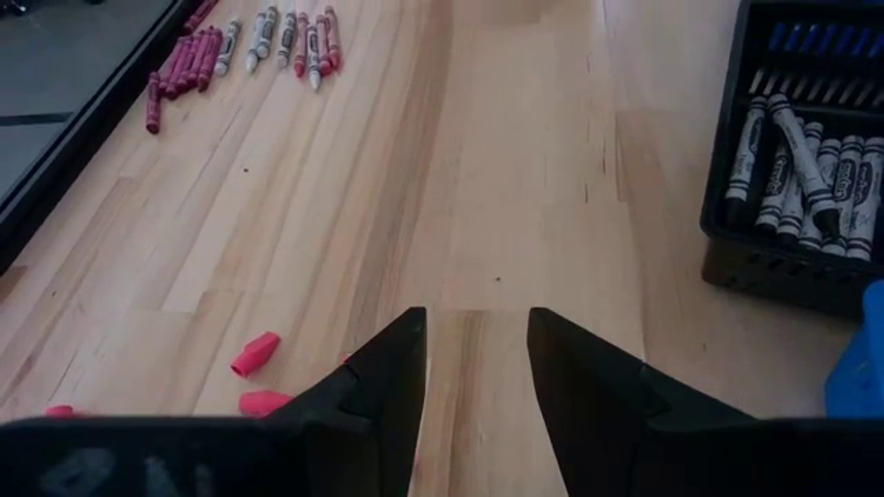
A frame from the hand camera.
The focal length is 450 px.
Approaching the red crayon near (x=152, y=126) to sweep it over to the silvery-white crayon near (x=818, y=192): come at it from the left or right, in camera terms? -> Left.
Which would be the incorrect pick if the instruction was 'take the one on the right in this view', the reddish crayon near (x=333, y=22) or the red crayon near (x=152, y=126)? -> The red crayon.
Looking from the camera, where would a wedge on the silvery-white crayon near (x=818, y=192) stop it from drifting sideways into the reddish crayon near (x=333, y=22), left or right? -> Left.
